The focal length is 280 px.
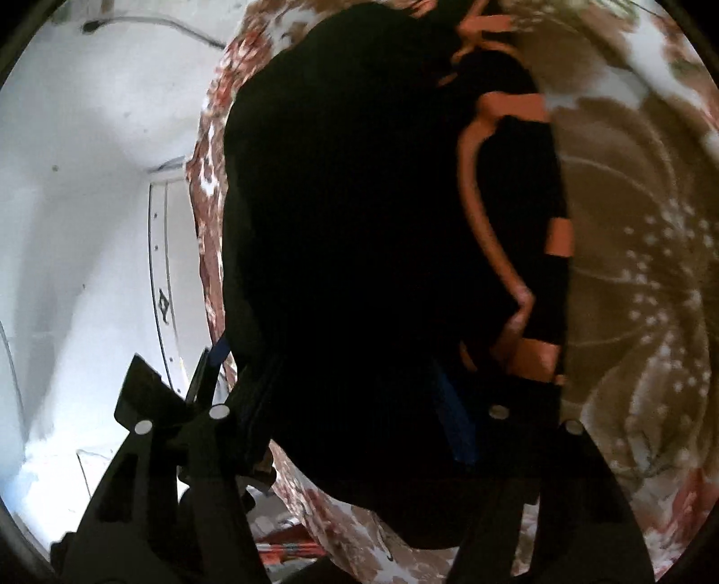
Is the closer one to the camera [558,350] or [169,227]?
[558,350]

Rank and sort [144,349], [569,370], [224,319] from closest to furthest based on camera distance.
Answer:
[569,370] → [224,319] → [144,349]

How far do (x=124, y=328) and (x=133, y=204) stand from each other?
55.2 cm

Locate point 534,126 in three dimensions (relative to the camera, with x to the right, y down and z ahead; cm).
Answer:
(9.5, -9.0, 10.8)

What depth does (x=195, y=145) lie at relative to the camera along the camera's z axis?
0.767m

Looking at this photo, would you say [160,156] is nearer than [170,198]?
Yes

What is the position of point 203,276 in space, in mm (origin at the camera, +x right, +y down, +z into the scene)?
(-609, -56, 959)

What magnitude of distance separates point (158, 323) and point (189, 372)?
0.252m

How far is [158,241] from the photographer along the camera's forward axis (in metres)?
0.945

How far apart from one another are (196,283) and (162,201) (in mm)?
410

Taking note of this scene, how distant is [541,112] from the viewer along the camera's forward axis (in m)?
0.103

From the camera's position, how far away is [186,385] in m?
0.996

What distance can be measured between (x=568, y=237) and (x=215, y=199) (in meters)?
0.863

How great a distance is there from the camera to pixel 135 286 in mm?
906

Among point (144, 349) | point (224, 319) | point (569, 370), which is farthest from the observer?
point (144, 349)

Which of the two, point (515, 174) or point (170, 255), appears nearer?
point (515, 174)

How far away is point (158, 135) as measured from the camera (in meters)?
0.683

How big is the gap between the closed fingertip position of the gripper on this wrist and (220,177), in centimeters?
72.9

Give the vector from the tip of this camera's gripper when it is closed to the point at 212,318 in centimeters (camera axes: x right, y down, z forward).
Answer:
(-55.4, 6.6, 80.2)

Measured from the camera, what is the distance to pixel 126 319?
2.910 feet

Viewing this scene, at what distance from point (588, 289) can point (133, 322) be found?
136.9 cm

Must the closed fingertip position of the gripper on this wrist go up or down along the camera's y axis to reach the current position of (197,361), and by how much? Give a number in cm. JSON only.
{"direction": "down", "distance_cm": 26.6}

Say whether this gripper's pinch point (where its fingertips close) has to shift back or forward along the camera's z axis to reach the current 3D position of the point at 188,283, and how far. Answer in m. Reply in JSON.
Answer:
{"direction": "forward", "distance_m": 0.871}

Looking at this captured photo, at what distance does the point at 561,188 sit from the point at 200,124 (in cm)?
98.4

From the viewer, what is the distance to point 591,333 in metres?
0.104

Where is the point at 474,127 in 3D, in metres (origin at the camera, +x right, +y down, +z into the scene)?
(0.068, -0.098, 0.134)

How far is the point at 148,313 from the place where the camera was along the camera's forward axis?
3.066ft
